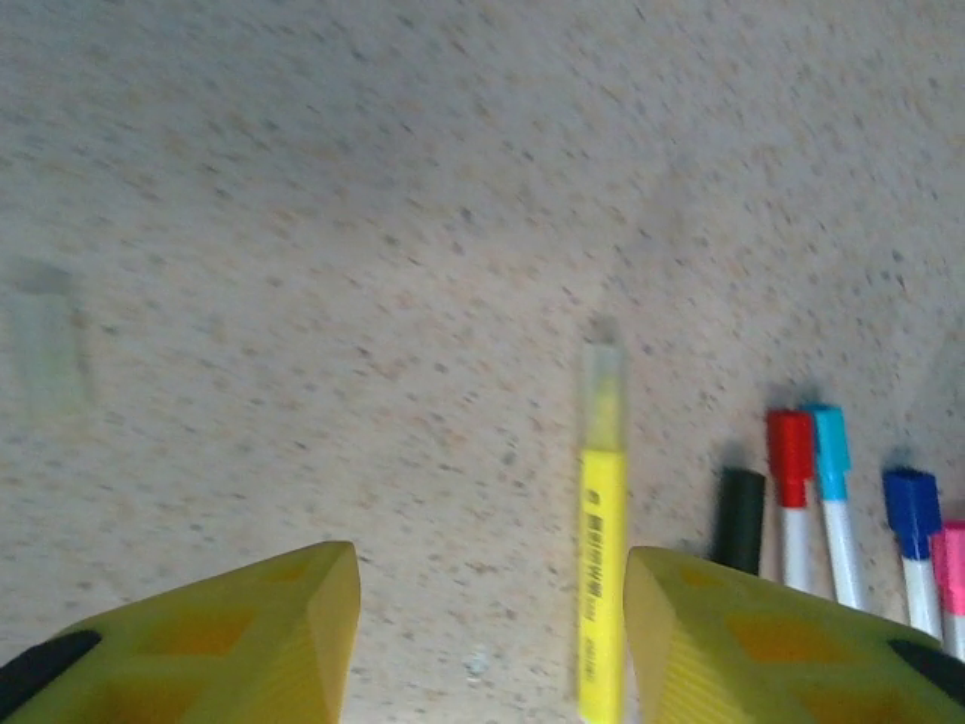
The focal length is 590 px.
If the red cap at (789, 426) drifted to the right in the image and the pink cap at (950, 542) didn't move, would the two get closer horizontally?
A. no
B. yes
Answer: B. yes
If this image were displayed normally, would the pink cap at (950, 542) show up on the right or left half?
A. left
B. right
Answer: B. right
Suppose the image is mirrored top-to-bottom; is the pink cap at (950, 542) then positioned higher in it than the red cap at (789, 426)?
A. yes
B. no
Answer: A. yes
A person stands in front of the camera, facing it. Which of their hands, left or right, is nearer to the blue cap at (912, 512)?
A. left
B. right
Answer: A. left
